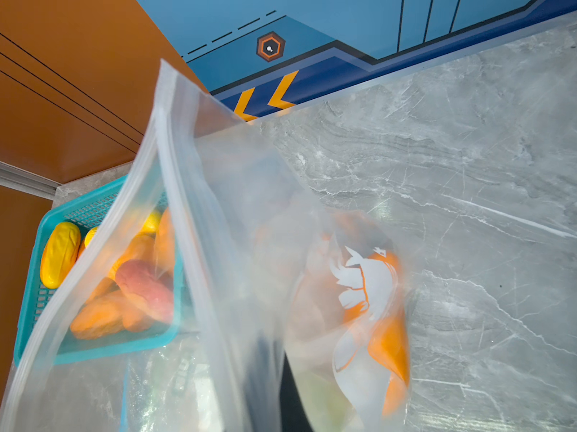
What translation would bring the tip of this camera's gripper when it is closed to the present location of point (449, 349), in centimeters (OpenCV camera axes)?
(19.3, 9.6, 20.6)

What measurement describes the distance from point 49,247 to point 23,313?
113mm

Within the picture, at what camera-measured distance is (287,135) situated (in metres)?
0.450

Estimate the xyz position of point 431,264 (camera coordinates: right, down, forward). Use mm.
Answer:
(182, 58, 330)

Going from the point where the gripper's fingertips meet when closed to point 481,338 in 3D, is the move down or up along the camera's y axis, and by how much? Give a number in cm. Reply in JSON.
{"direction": "down", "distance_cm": 8.0}

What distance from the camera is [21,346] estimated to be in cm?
38.3

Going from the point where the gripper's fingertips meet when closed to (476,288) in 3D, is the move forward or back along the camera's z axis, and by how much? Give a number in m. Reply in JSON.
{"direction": "forward", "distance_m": 0.215}

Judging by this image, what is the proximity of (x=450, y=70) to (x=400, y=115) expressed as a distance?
3.75 inches

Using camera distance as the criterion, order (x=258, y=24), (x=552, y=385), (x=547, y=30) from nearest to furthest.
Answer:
(x=552, y=385) → (x=258, y=24) → (x=547, y=30)

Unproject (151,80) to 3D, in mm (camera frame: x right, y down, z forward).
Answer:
(-239, -220, 397)

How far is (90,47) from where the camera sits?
33.4cm

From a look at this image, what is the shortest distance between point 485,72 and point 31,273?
82.4 centimetres

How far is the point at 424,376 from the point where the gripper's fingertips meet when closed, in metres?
0.292

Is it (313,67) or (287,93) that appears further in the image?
(287,93)

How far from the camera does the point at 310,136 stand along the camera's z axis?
1.427ft

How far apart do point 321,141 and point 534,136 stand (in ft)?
0.895

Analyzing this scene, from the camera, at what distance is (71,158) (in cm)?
56.6

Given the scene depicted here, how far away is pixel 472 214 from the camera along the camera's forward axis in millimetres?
331

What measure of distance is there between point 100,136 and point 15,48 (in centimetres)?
20.3

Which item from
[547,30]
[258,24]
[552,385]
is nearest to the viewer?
[552,385]

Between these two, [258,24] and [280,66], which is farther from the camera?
[280,66]

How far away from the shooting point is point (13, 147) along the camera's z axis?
0.505 m

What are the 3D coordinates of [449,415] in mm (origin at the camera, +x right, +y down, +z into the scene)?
(176, 205, 287)

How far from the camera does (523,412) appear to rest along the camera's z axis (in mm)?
273

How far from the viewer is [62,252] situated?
0.424 meters

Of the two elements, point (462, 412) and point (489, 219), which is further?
point (489, 219)

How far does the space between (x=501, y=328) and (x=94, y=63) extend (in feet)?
2.125
